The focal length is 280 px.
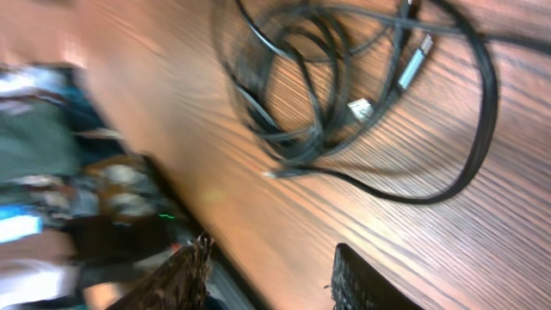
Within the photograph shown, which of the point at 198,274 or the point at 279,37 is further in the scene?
the point at 279,37

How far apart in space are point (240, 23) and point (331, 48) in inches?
4.07

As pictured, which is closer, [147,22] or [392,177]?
[392,177]

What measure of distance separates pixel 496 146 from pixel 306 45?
13.6 centimetres

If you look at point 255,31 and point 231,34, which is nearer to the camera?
point 255,31

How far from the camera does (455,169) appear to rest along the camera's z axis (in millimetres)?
158

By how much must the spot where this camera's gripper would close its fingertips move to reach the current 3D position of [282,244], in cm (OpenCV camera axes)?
(1.0, 5.8, 19.3)

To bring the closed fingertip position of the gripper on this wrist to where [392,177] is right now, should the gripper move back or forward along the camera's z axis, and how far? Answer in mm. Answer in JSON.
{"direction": "forward", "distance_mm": 92}

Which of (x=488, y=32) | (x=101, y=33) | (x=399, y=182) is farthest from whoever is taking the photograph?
(x=101, y=33)

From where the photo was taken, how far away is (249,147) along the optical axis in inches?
11.38

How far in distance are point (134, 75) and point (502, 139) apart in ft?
1.612

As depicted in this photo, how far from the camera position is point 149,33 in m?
0.388

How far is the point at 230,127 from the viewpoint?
30.4 centimetres

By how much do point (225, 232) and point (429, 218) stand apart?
258mm

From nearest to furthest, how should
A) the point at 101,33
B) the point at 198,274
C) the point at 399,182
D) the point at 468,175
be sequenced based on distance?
1. the point at 198,274
2. the point at 468,175
3. the point at 399,182
4. the point at 101,33

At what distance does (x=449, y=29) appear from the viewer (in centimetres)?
14.4

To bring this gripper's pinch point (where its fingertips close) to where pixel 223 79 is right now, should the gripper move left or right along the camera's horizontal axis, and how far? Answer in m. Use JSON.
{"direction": "left", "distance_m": 0.052}

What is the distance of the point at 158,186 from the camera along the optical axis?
45.6cm

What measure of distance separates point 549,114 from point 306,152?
142 mm

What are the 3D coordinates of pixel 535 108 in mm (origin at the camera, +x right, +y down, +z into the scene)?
(122, -21, 129)

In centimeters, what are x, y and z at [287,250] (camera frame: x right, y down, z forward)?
(1.5, 9.8, 28.4)

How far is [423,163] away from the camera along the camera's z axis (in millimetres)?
170

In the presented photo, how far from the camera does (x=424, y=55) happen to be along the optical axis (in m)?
0.155

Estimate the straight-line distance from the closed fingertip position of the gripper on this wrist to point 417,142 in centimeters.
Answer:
12.3

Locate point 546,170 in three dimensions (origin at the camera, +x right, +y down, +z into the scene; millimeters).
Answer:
(129, 8, 131)

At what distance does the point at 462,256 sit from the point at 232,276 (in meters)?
0.280

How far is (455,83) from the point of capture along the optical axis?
0.149 meters
